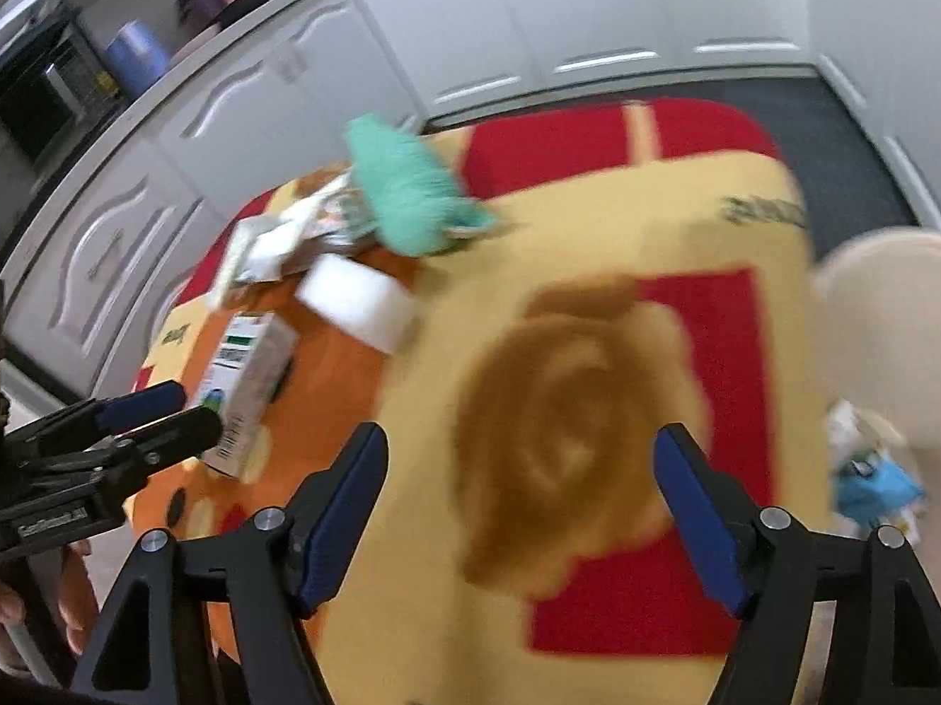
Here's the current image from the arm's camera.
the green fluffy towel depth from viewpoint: 217 mm
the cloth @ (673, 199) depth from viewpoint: 210 mm
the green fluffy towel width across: 47 mm
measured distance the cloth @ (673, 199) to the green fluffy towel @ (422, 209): 130 mm
